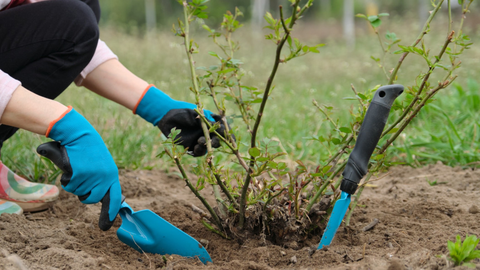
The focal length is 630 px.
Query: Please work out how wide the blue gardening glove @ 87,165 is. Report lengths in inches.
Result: About 3 in across.
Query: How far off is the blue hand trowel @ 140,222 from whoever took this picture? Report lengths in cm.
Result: Depth: 95 cm.
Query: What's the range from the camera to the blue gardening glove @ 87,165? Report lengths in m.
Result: The blue gardening glove @ 87,165 sits about 0.91 m away.
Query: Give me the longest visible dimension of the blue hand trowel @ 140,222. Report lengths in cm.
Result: About 31 cm.
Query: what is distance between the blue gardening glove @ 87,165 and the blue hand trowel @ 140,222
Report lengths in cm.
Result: Looks like 12 cm.
